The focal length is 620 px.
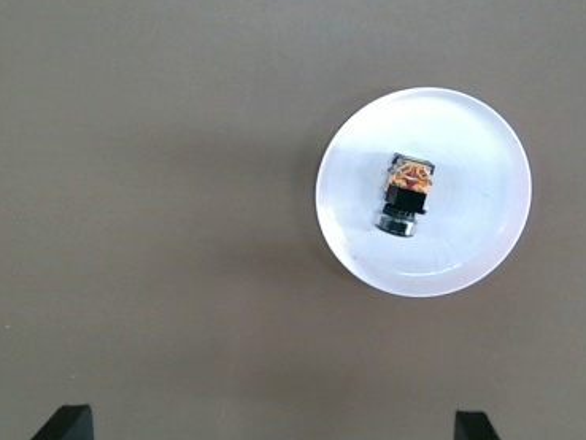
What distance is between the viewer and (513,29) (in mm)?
502

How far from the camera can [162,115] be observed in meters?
0.539

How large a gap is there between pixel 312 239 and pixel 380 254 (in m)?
0.064

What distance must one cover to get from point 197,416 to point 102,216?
0.716 feet

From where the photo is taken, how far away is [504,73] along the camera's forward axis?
51.2 cm

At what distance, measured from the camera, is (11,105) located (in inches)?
21.41

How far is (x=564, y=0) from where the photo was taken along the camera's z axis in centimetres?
49.3

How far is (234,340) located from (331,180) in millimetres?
183

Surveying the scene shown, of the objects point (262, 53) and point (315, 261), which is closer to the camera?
point (262, 53)

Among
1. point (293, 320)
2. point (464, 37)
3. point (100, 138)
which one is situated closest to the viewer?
point (464, 37)

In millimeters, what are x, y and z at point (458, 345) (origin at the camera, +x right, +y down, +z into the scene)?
(157, 119, 581)

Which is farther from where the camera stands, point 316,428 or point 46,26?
point 316,428

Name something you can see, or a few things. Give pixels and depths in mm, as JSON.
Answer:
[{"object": "orange switch", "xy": [407, 194], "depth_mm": 516}]

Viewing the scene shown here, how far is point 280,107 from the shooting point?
53.1cm

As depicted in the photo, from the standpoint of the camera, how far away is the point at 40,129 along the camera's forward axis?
54.8 centimetres

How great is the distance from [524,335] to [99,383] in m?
0.413

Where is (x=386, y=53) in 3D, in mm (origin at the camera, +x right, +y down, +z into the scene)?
(80, -141, 513)

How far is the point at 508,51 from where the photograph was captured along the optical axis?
50.7cm
